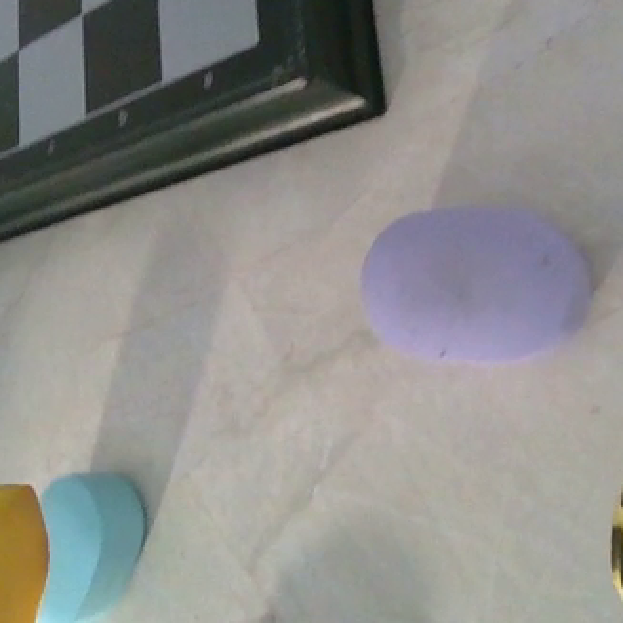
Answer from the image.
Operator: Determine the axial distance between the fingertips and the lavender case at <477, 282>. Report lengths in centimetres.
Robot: The along-axis distance from the fingertips to the lavender case at <477, 282> works out to 9.6 cm.
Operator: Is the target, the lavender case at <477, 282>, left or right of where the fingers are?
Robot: Horizontally, the lavender case at <477, 282> is offset from the gripper to the right.
